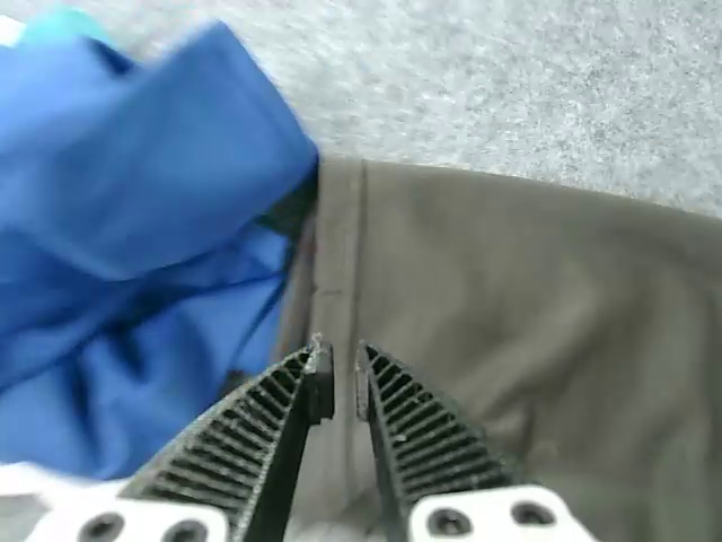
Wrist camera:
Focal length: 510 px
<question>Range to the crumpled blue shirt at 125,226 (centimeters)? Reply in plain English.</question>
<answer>Around 14.8 centimeters.</answer>
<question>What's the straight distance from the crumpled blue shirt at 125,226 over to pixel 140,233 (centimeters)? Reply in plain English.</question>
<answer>I get 0.5 centimeters.</answer>
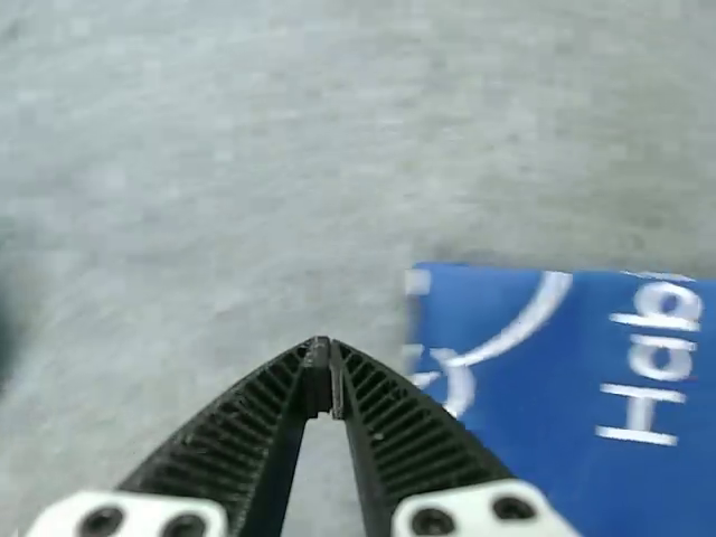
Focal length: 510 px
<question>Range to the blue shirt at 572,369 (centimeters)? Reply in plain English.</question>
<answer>Around 16.9 centimeters.</answer>
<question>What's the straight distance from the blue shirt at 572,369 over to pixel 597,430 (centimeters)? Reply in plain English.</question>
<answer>I get 2.1 centimeters.</answer>
